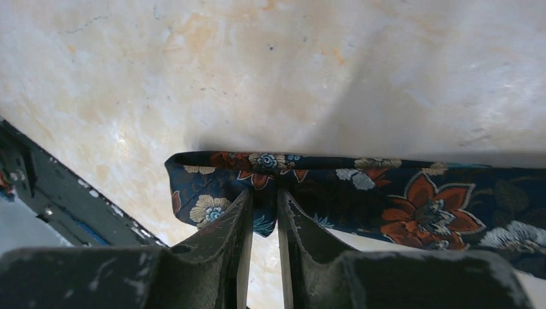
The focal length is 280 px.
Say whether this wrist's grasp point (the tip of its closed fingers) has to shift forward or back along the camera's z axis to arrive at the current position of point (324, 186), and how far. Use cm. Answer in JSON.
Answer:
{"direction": "back", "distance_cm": 1.9}

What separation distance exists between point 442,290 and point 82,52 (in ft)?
0.778

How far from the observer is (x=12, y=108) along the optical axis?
277 millimetres

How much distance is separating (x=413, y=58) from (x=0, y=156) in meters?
0.421

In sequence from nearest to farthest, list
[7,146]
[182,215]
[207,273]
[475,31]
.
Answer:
[207,273]
[475,31]
[182,215]
[7,146]

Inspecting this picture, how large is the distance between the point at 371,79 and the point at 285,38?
0.041 metres

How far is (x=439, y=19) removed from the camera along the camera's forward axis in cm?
9.4

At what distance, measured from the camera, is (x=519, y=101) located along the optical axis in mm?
93

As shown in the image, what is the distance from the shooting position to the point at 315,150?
13.6 cm

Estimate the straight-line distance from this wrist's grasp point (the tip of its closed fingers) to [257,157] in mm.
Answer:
20

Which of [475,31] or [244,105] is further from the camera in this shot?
[244,105]

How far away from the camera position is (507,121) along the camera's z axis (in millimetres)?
96

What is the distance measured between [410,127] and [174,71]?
0.127 m

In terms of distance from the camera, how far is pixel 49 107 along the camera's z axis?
0.243m

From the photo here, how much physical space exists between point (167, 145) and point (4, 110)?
9.28 inches

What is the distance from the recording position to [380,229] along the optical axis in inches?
4.79

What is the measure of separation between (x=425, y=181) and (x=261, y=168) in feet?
0.252

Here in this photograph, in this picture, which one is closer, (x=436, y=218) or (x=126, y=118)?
(x=436, y=218)

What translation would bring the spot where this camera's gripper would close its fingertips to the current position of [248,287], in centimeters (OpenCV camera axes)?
(-1.4, 7.7, 5.7)

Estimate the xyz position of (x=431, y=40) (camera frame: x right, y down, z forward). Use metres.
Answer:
(0.056, -0.041, 0.098)

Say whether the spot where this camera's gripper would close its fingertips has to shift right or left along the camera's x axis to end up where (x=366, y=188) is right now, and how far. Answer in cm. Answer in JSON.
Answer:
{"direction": "right", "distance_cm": 4.4}

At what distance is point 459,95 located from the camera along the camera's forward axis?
10.0 centimetres

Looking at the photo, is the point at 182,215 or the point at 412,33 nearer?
the point at 412,33

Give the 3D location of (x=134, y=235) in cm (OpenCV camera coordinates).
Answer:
(-12.9, 7.3, 25.7)

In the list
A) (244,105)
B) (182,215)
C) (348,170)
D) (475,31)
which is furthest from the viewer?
(182,215)

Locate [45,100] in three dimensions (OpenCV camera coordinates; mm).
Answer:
(-200, -49, 241)

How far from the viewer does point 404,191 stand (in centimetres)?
11.3
